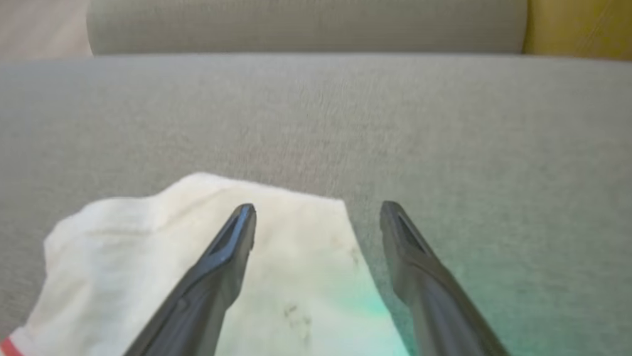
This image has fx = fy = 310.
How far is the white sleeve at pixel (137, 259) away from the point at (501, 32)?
37.3 centimetres.
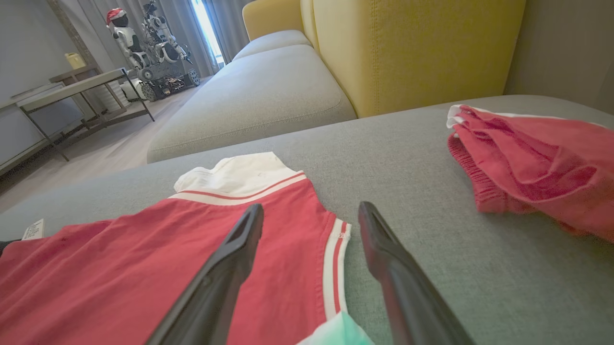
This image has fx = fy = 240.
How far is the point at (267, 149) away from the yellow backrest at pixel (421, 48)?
35.2 centimetres.
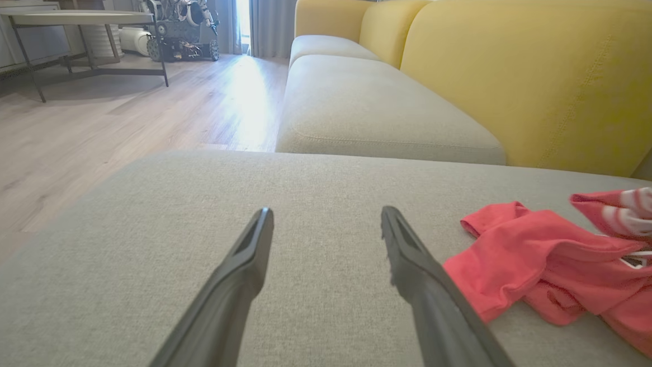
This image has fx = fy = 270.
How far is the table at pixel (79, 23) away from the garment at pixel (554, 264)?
224.7 centimetres.
